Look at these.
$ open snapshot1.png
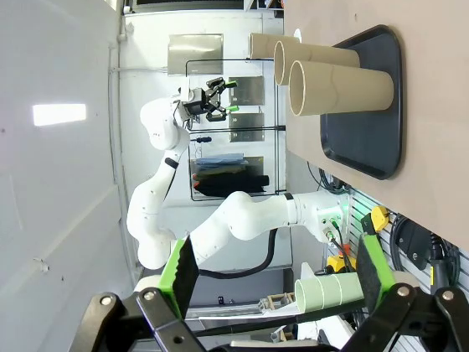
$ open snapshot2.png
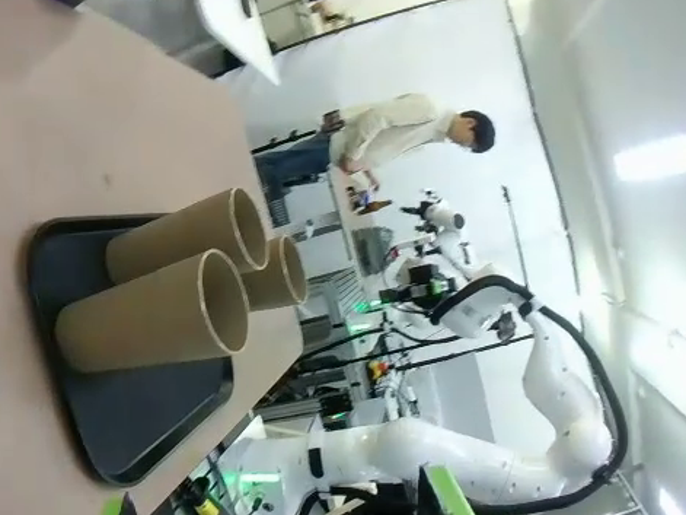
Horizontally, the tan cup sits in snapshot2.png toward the left.
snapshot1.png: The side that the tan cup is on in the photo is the right.
